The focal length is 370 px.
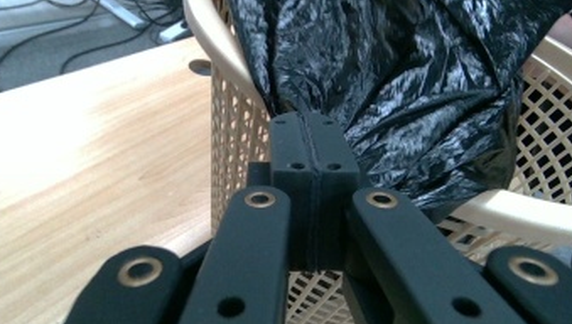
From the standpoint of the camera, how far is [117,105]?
47.1 cm

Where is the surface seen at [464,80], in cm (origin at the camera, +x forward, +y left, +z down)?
(15.5, -7.6, -3.5)

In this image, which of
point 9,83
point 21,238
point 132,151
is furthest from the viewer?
point 9,83

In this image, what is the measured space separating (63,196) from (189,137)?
16.0 centimetres

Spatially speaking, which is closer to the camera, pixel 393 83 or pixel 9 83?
pixel 393 83

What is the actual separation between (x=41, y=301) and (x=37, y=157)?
164mm

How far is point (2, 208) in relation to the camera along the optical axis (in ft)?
1.089

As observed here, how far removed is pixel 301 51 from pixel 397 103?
1.77 inches

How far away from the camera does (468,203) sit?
0.118 m

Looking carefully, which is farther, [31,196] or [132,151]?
[132,151]

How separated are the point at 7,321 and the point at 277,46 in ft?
0.960

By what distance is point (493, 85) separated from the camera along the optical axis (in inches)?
6.08

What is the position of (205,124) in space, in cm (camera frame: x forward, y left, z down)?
(49.1, 10.9, -5.1)

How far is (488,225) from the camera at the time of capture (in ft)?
0.396

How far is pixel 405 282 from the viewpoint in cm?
5.8

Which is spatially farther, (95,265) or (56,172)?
(56,172)

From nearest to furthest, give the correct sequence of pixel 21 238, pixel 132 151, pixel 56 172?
pixel 21 238
pixel 56 172
pixel 132 151

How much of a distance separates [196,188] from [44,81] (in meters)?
0.259

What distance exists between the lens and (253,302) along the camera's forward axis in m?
0.053

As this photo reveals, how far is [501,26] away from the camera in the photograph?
0.545 ft

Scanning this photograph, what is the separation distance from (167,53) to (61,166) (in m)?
0.281

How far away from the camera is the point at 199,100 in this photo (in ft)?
1.719

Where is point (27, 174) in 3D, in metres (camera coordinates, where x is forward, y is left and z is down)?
(0.363, 0.262, 0.013)
